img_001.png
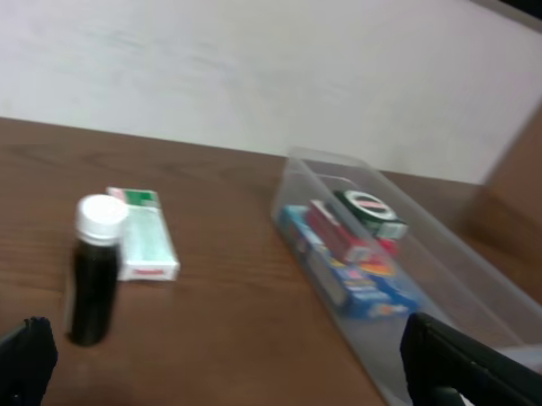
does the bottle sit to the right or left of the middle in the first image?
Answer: Left
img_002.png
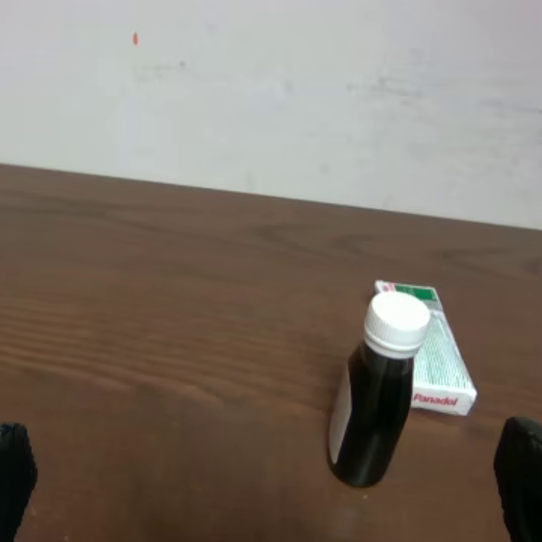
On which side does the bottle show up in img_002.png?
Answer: Right
